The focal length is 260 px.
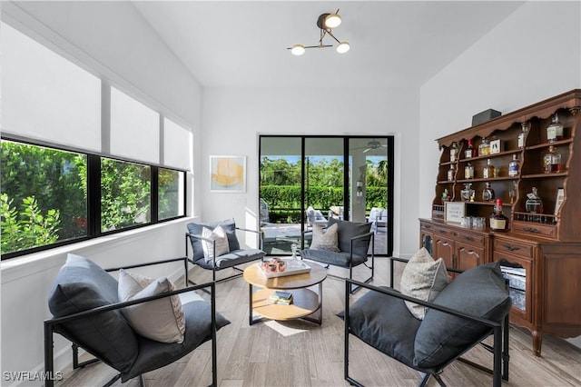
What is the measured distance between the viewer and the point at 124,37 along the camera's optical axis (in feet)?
8.12

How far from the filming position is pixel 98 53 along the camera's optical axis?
2131 millimetres

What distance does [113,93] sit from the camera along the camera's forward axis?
231cm

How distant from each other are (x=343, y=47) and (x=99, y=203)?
2900 millimetres

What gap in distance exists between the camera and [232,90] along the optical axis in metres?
4.61

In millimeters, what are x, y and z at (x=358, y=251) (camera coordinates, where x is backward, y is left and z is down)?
(-3535, -921, 785)

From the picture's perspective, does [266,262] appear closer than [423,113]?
Yes

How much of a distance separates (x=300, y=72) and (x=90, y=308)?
3820 millimetres

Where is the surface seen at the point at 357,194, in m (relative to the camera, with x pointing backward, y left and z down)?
(-4.86, -1.25, 0.03)

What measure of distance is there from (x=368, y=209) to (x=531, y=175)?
2727 millimetres

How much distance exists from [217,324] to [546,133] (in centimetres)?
317

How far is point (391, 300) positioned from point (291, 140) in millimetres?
3439

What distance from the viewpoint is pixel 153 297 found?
4.54 feet

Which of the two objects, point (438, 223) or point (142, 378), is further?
point (438, 223)

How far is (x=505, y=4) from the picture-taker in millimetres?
2629

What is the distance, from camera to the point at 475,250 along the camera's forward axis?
263cm

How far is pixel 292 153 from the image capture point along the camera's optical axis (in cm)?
483

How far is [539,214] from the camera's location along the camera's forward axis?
2176 millimetres

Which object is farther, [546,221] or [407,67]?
[407,67]

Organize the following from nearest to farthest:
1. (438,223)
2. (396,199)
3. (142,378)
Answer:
(142,378) → (438,223) → (396,199)

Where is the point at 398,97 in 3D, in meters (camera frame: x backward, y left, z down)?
(-4.63, -1.93, -1.71)

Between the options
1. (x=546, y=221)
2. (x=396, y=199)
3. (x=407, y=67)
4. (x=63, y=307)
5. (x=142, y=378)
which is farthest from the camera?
(x=396, y=199)

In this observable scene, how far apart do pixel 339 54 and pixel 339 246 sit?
264 cm
